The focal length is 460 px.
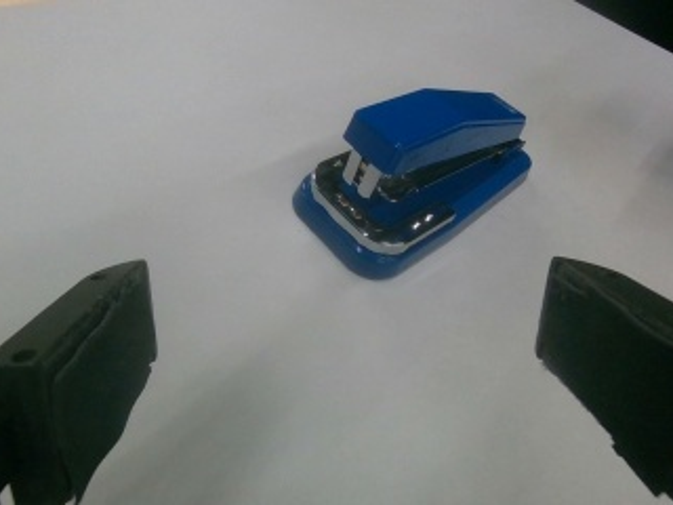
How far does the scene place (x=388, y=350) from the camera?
167 millimetres

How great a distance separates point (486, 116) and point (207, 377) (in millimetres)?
152

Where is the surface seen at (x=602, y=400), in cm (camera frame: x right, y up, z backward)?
(4.5, -2.5, -8.1)

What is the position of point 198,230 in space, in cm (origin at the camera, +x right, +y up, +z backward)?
(-5.4, 0.9, -17.6)

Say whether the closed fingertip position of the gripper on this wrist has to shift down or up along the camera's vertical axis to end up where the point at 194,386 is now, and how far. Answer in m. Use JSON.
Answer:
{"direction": "down", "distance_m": 0.034}

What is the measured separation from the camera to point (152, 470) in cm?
12.2

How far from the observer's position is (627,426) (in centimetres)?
7.6

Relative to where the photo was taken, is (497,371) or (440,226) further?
(440,226)

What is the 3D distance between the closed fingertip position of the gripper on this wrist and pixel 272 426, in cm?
5.6

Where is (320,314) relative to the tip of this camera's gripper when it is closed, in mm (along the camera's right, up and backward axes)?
(-7, -15, -54)

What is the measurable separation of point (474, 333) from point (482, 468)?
51 mm

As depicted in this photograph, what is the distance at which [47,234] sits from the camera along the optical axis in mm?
156

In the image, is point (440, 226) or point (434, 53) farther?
point (434, 53)

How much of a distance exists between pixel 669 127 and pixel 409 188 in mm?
284

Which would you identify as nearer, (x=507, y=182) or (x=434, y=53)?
(x=507, y=182)

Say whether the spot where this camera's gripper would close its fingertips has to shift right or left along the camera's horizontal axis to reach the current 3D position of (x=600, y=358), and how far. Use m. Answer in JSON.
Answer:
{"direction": "right", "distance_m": 0.044}

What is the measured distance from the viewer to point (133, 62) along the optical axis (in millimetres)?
230

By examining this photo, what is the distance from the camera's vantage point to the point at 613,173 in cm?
29.2

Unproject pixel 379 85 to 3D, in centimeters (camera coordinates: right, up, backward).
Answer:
(2.6, 10.3, -28.3)

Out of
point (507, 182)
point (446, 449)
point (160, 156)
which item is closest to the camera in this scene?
point (446, 449)

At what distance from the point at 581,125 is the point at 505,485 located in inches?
10.24

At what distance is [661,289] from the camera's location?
0.765ft

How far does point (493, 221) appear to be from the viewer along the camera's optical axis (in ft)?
0.75

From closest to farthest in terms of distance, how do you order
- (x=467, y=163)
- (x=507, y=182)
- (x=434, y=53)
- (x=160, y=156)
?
1. (x=160, y=156)
2. (x=467, y=163)
3. (x=507, y=182)
4. (x=434, y=53)

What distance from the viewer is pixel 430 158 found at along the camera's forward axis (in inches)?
6.95

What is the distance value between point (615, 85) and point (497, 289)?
0.28 meters

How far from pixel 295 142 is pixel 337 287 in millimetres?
86
